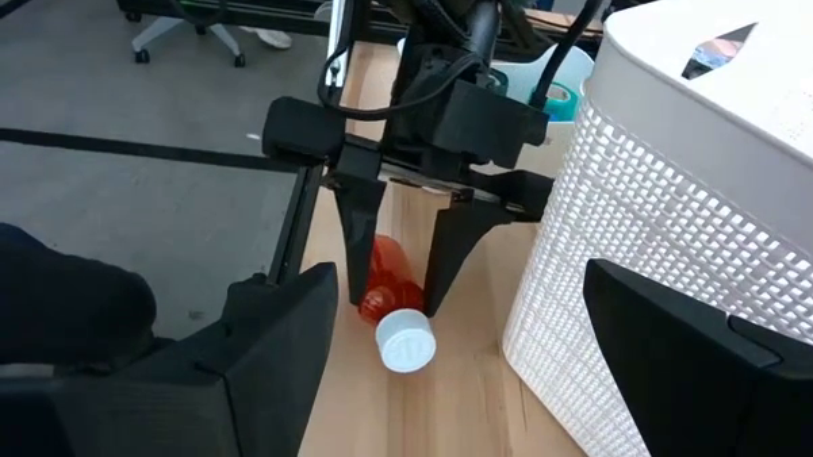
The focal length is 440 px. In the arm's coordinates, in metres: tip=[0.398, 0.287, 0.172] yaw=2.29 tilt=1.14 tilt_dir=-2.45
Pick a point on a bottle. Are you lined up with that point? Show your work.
Bottle: pixel (386, 275)
Going straight down, the gripper lands: below the image
Gap right in the image ≈ -0.027 m
Gap up in the image ≈ 0.102 m
Image right, in the arm's axes = (cos(yaw), sin(yaw)) = (cos(2.29), sin(2.29)) = (-0.659, 0.752)
Image up, in the arm's axes = (-sin(yaw), cos(yaw)) = (-0.752, -0.659)
Move = gap right × image right + gap up × image up = -0.027 × (-0.659, 0.752) + 0.102 × (-0.752, -0.659) = (-0.059, -0.088) m
Goal = tip + move = (0.398, 0.287) + (-0.059, -0.088) = (0.339, 0.199) m
Distance to move = √((-0.059)² + (-0.088)²) = 0.106 m
Lined up (within 0.02 m)? 0.106 ≥ 0.02, so no
